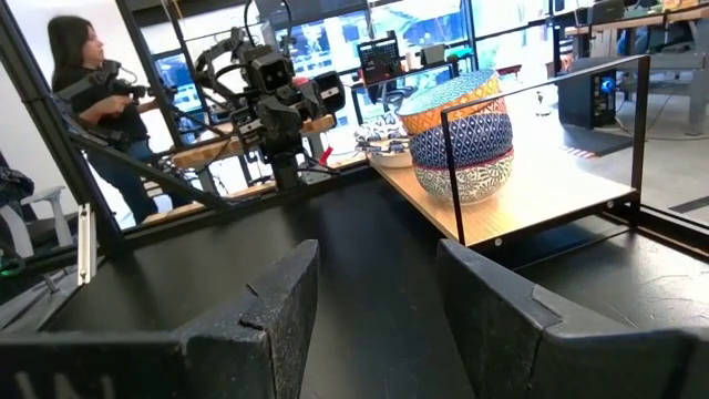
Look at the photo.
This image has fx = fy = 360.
Operator: From the viewpoint of this shot, is the surface at (680,40) under 470 centimetres away?
Robot: yes
Operator: Say the depth of the surface at (359,293). Tell me briefly.
Robot: Roughly 37.3 centimetres from the viewpoint.
Operator: Please report the distance between the lens and the surface at (571,213). Tell me briefly.
Robot: I'd estimate 37.1 centimetres.
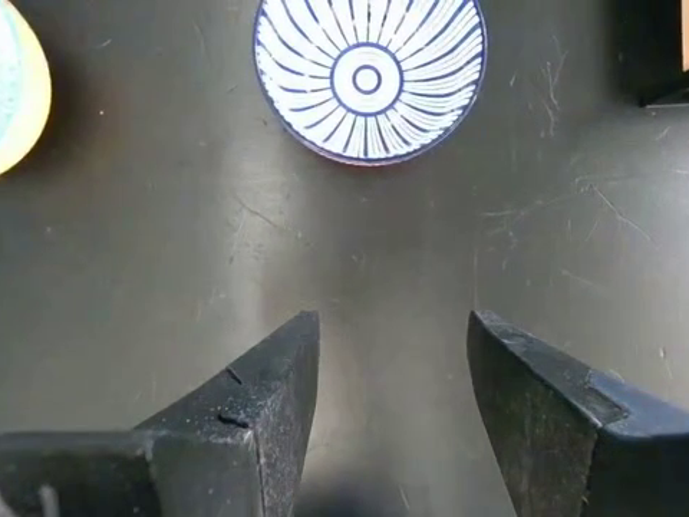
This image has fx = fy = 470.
Operator: From the viewpoint of this shot, is the surface at (427,418) under 20 centimetres away?
Robot: no
Operator: Say the depth of the surface at (365,170). Tell me briefly.
Robot: Roughly 29.5 centimetres from the viewpoint.
Operator: Please report the distance between the lens and the surface at (632,305). Tell me briefly.
Robot: I'd estimate 30.4 centimetres.
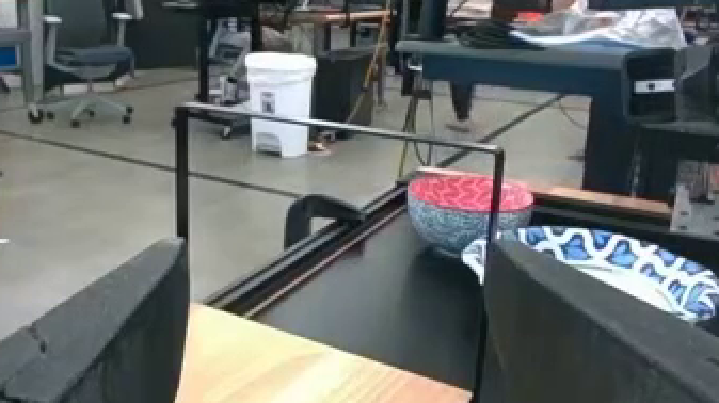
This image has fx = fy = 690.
Operator: From the viewpoint of this shot, is the surface at (688,329) under 6 centimetres away?
Robot: no
Operator: Say the depth of the surface at (80,11). Tell me briefly.
Robot: Roughly 510.1 centimetres from the viewpoint.
Operator: Please report the distance between the lens and the surface at (461,22). Tell me briefly.
Robot: I'd estimate 131.5 centimetres.
